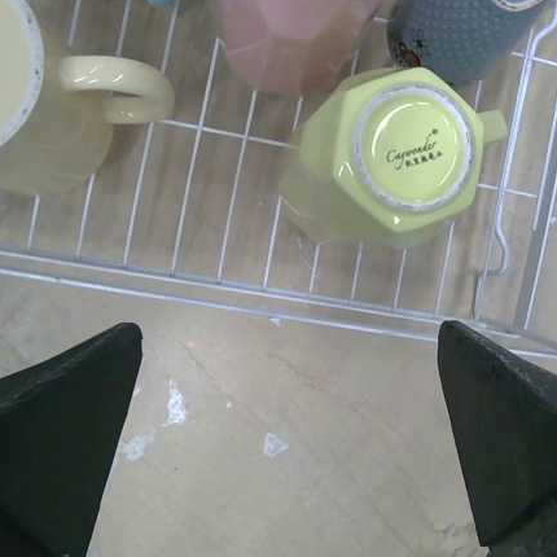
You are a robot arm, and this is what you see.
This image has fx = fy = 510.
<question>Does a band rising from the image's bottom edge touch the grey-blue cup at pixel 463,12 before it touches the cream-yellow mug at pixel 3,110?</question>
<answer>no</answer>
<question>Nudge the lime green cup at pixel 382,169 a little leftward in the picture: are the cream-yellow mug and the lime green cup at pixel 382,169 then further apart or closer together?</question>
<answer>closer together</answer>
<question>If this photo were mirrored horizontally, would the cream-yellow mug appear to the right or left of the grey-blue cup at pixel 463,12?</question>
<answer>right</answer>
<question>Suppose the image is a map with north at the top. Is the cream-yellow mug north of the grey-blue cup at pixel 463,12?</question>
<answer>no</answer>
